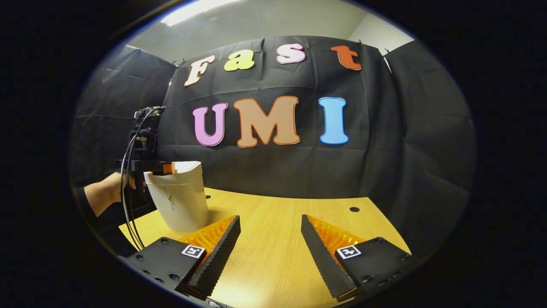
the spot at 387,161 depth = 61 centimeters
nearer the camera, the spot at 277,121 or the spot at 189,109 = the spot at 277,121
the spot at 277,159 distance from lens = 75 centimeters
